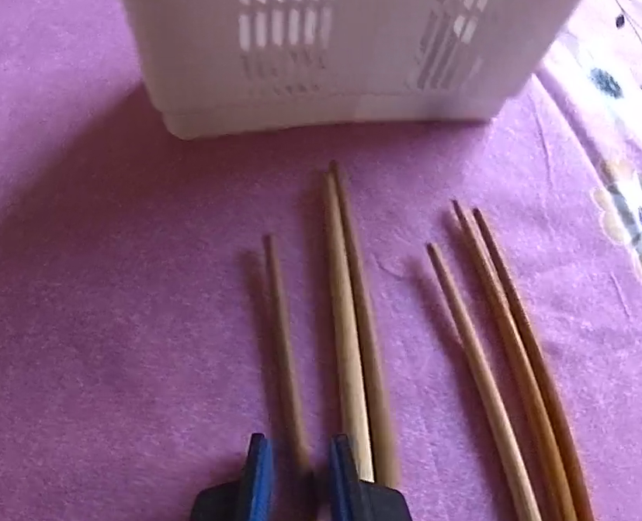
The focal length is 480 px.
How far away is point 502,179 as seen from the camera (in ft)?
0.560

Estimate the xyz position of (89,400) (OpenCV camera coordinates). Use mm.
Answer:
(-67, 39, 123)

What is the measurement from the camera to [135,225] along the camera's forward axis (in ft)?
0.482

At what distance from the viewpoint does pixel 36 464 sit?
0.370 ft

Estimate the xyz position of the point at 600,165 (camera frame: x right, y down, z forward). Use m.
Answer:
(0.123, -0.046, 0.183)

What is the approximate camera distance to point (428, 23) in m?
0.127

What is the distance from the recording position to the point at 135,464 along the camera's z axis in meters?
0.117

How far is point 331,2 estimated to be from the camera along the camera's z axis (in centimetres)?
11.5

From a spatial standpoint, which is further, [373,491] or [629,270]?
[629,270]

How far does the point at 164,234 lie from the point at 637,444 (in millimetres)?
180

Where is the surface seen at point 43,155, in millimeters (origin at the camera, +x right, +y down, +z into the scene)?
(-103, -43, 155)

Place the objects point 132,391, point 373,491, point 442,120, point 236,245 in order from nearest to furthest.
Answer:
1. point 373,491
2. point 132,391
3. point 236,245
4. point 442,120

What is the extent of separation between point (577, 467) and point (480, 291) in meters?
0.067

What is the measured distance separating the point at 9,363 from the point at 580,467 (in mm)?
186

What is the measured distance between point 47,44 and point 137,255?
5.08 inches

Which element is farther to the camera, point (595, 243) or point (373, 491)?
point (595, 243)

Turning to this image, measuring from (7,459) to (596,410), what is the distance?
0.632ft

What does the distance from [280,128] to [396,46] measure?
0.172ft

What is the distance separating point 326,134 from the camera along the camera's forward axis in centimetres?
16.9

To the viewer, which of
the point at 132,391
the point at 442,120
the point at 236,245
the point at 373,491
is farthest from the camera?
the point at 442,120

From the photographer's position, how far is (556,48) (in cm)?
21.5

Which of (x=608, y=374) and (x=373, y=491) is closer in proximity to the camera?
(x=373, y=491)

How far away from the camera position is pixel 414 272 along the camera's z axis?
150 mm
